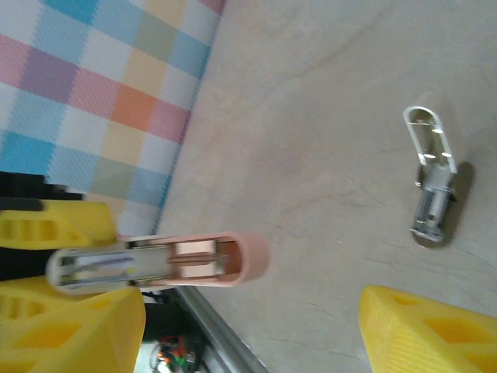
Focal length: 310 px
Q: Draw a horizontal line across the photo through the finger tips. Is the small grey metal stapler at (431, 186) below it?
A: no
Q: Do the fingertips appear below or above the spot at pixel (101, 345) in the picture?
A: above
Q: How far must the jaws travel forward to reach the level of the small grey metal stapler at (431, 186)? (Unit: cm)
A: 12.9 cm
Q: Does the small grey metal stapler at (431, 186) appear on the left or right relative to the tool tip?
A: right
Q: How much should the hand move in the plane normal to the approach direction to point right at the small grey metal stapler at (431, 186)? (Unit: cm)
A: right by 13.3 cm and down by 2.4 cm
